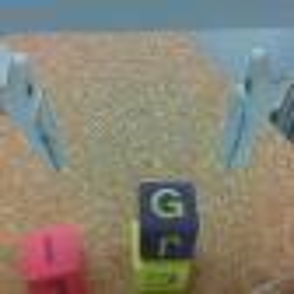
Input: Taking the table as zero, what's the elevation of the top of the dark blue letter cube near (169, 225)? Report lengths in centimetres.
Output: It reaches 7.0 cm.
